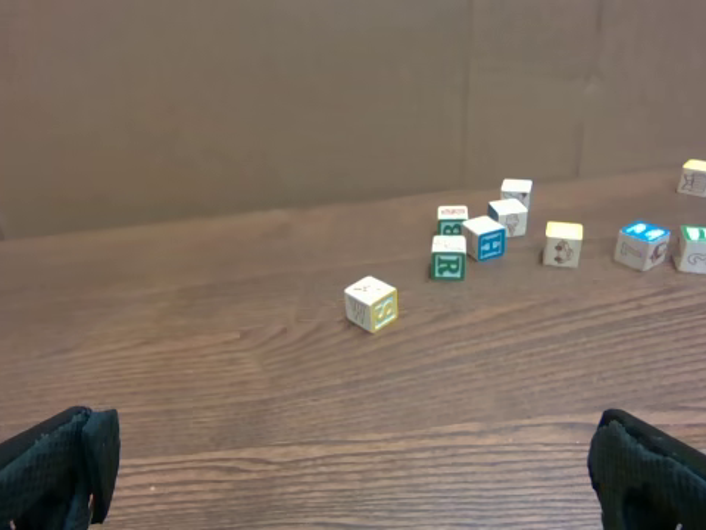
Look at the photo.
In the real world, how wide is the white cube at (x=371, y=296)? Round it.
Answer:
4 cm.
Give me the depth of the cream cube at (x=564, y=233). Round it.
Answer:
43 cm.
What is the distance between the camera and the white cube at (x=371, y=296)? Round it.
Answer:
38 cm.
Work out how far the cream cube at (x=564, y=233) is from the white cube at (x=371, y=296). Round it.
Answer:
19 cm.
